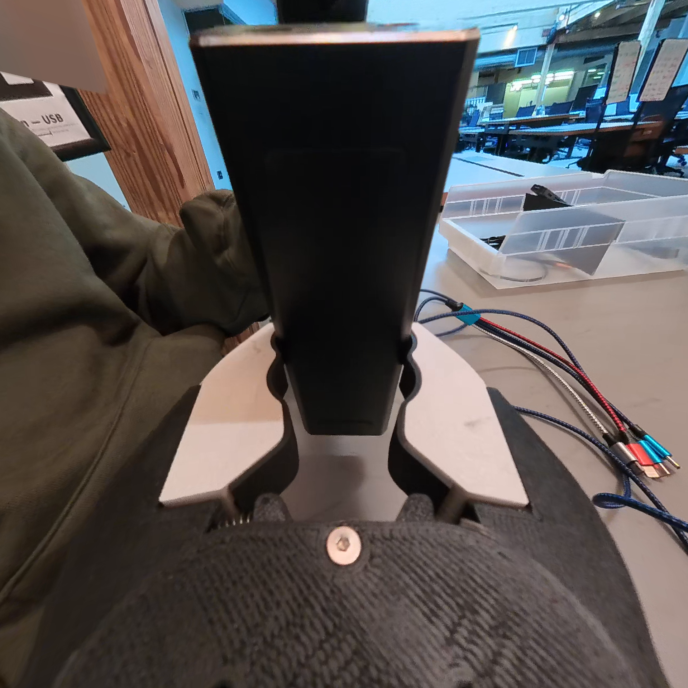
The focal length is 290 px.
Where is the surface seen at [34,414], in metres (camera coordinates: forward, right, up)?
(0.185, -0.199, -0.045)

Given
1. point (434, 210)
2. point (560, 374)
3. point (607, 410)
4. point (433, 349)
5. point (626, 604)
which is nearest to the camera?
point (626, 604)

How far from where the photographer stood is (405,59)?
0.168ft

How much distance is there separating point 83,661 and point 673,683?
0.209 m

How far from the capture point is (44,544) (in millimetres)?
145

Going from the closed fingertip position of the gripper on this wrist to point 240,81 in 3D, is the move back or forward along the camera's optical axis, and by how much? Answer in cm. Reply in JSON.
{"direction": "back", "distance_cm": 9.1}

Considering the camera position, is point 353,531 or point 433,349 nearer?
point 353,531

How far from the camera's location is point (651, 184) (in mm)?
437

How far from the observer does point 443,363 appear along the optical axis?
0.101 m

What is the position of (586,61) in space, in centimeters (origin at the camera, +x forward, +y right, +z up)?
(468.9, 393.2, 459.0)

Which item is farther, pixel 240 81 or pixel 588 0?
pixel 588 0

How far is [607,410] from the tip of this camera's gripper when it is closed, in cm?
21.0

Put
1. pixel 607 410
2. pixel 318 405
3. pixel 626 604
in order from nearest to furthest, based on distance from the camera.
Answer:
pixel 626 604 < pixel 318 405 < pixel 607 410

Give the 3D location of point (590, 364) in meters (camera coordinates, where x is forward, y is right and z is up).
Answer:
(0.267, 0.228, -0.019)

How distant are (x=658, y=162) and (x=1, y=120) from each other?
252.35 inches

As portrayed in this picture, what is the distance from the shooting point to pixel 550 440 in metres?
0.208

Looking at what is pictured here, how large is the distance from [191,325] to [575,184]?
26.00 inches

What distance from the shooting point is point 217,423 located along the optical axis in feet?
0.254

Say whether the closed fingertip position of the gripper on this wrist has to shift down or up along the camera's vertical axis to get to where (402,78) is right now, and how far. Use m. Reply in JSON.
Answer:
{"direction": "up", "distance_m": 0.041}

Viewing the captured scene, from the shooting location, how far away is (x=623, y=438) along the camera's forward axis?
0.195m

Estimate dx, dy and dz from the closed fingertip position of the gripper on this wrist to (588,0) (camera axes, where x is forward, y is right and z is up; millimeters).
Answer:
(4194, 3681, 5160)

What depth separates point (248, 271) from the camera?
288mm

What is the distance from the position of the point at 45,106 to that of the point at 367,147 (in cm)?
78.6

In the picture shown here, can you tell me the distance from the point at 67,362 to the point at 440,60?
0.972ft

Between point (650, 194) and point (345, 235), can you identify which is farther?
point (650, 194)

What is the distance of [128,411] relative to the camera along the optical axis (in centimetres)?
20.1

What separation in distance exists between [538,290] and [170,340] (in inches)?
17.80
